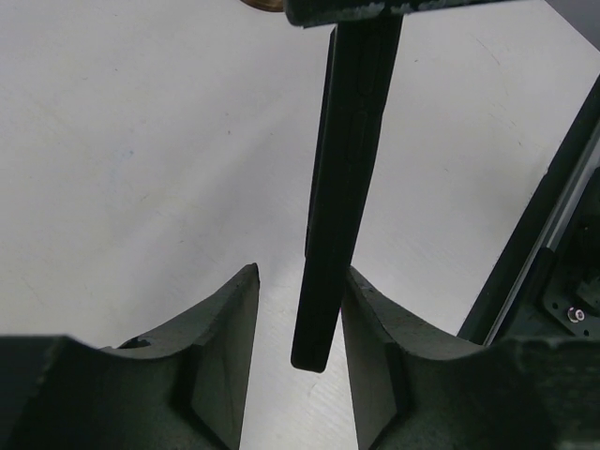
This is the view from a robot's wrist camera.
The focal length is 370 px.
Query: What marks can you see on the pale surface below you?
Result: Faint smudges and specks
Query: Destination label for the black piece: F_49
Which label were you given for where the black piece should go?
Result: The black piece should go to F_49.
Query: Estimate the distance from the camera to the spot at (278, 32).
Result: 339 mm
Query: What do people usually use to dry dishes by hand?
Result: A dish towel
Query: What's the depth to the spot at (342, 178)?
Result: 84 mm
Query: Need depth of the spot at (433, 221) from the camera.
Result: 335 mm
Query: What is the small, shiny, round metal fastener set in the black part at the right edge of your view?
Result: Screw
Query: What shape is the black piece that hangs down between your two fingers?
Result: A long, narrow bar
Query: I'd like the distance from the camera to the spot at (177, 331).
Result: 82 mm
